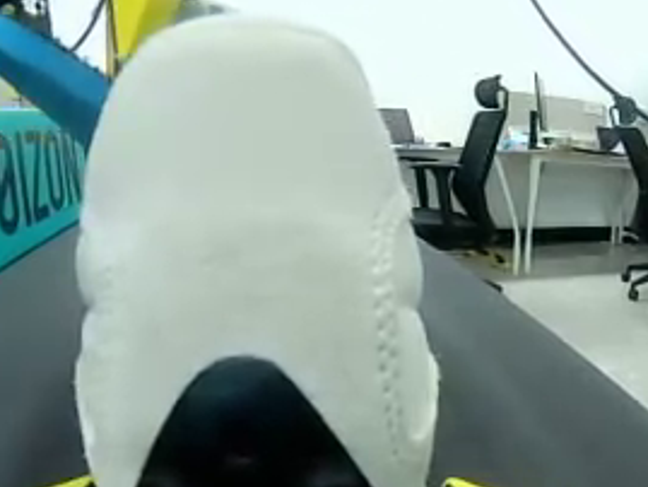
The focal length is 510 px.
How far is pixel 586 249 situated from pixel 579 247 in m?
0.064

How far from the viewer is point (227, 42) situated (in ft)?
0.229

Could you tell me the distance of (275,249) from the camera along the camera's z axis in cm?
7.1

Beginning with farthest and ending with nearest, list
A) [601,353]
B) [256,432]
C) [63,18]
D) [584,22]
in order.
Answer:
[584,22]
[63,18]
[601,353]
[256,432]

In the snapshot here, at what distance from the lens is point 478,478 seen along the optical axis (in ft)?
0.469

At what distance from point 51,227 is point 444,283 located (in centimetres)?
45.2

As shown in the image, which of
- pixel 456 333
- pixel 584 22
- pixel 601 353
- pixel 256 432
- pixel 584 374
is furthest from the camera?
pixel 584 22

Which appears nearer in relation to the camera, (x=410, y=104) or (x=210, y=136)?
(x=210, y=136)

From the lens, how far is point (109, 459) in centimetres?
6.9

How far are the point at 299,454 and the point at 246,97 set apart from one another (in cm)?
5.0

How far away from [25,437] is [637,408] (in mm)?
248

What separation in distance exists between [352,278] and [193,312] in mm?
23

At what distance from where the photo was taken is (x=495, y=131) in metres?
2.183

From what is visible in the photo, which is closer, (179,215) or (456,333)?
(179,215)

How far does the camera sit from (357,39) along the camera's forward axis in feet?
10.045

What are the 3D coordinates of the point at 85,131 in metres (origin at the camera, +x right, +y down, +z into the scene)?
(-0.072, -0.037, 0.142)

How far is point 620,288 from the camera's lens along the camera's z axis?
265.4 centimetres

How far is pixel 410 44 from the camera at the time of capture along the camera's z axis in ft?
10.183

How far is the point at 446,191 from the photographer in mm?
2292

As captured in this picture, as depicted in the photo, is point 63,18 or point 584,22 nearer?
point 63,18

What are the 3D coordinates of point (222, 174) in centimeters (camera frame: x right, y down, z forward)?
(-1.4, -1.0, 7.1)

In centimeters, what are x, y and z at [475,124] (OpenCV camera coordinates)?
(74.2, -59.0, 236.3)

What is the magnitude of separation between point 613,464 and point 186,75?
172 mm
